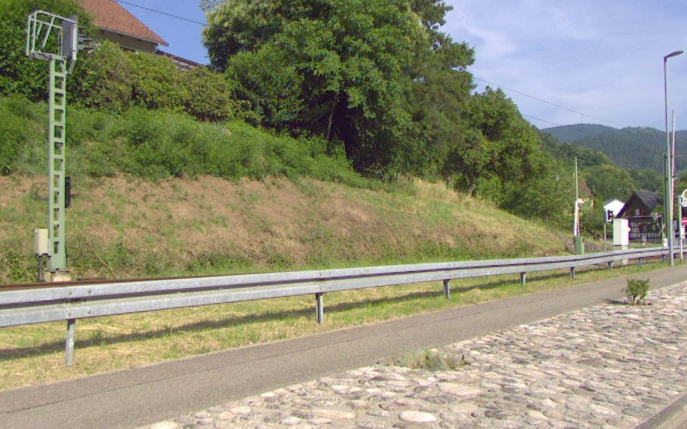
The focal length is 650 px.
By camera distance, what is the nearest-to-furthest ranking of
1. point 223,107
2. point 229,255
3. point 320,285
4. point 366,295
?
point 320,285 < point 366,295 < point 229,255 < point 223,107

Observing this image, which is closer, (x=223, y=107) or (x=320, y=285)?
(x=320, y=285)

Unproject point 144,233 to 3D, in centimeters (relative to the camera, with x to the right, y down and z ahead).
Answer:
(-647, 59, 2054)

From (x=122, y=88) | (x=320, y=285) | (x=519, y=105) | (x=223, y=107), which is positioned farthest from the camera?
(x=519, y=105)

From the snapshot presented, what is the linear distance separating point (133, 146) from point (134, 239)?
549 centimetres

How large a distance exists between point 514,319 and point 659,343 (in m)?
2.34

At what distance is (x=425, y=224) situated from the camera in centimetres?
3321

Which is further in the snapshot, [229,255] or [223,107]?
[223,107]

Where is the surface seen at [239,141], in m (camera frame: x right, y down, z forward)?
(-4.88, -3.28, 30.14)

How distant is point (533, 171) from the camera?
5002 centimetres

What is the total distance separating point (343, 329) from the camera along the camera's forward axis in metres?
9.02

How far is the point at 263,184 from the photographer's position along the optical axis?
27955 millimetres

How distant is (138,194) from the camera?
73.5 feet

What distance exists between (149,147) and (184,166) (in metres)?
1.58

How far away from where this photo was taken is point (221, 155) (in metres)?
26.6

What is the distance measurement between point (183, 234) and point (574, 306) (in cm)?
1320

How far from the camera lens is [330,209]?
28665 millimetres

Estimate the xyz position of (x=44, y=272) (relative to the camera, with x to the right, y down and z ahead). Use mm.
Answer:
(-7162, 1330, 14721)

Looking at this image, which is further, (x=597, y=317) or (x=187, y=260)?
(x=187, y=260)

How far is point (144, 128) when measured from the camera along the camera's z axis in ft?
82.0

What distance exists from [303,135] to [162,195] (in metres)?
12.8

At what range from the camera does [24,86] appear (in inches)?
946

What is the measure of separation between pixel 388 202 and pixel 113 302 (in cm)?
2755
